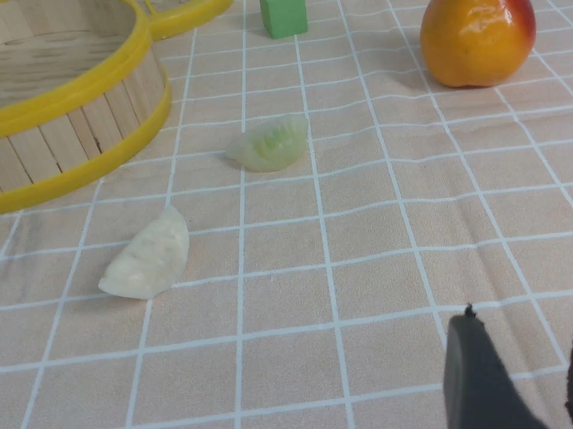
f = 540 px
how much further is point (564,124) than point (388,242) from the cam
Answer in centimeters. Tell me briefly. The front-to-back separation from point (388,242) back to point (564,124) is 6cm.
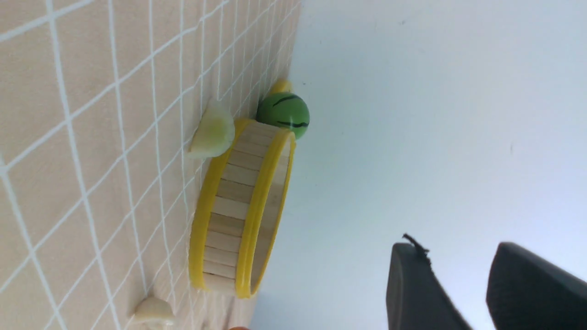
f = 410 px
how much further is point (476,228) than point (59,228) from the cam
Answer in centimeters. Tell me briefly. The front-to-back separation from point (59,228) back to point (476,228) is 69cm.
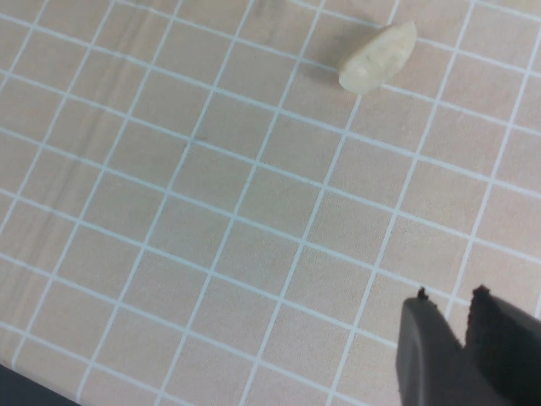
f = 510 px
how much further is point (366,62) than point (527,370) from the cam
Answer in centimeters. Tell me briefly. The front-to-back separation from point (527,370) back to point (366,62) is 25cm.
